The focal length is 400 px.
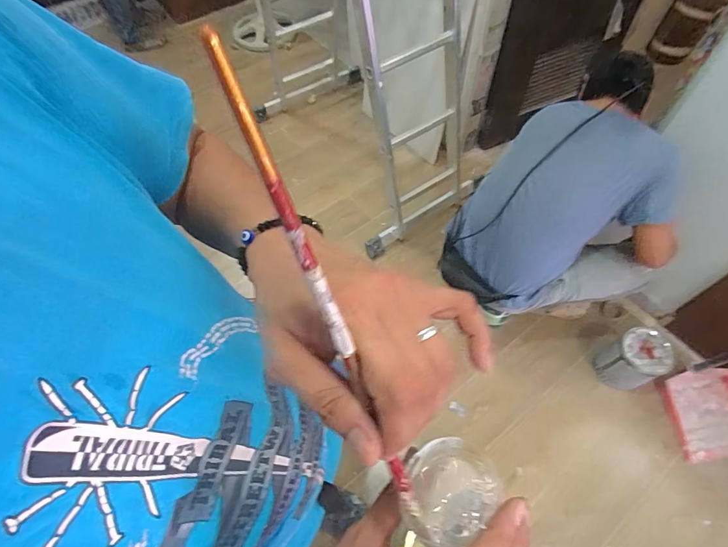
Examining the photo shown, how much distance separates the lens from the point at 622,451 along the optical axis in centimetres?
130.7

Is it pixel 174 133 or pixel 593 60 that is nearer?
pixel 174 133

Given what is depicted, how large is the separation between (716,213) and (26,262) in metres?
1.613

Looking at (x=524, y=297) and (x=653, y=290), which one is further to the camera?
(x=653, y=290)

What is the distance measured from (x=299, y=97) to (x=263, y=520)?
2304 mm

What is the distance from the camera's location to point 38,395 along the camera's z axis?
18.9 cm

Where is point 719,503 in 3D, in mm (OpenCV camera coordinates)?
(1111, 715, 1193)

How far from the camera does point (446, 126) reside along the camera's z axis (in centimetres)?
188.1

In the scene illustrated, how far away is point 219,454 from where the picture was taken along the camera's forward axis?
0.925ft

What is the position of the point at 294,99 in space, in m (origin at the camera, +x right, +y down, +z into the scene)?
(-0.385, -0.978, 2.255)

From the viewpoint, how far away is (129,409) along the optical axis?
0.224m

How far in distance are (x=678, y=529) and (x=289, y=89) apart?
2.513 metres

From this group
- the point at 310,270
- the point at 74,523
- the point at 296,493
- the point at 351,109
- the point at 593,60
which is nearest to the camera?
the point at 310,270

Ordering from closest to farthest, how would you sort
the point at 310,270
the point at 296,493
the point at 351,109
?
the point at 310,270 < the point at 296,493 < the point at 351,109

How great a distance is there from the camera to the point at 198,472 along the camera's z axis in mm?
268

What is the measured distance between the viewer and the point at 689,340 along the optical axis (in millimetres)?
1394

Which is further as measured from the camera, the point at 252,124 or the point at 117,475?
the point at 117,475

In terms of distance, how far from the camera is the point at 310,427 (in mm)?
369

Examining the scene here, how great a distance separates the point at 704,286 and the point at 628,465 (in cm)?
65.3

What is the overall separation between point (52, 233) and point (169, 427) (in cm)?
12.5

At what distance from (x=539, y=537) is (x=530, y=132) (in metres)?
1.245

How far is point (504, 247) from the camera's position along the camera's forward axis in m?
1.197

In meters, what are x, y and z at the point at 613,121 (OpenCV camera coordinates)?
(0.669, -0.407, 1.038)
